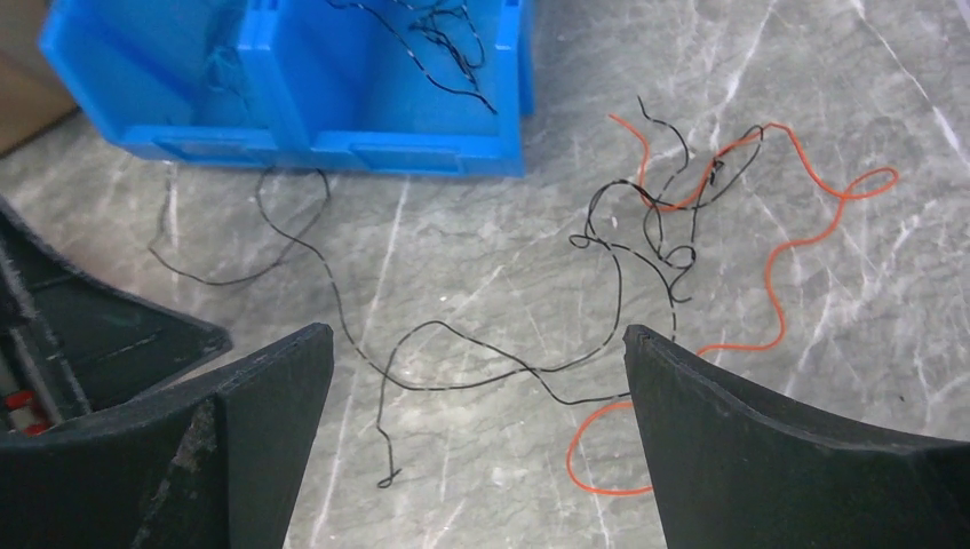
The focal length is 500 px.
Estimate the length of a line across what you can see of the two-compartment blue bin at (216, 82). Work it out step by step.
Real size ~ 31.0 cm
Opposite edges: (68, 87), (532, 87)
Apparent size = 532 - 68 = 464 px
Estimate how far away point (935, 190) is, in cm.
31.4
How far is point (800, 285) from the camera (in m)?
0.315
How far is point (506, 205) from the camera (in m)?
0.358
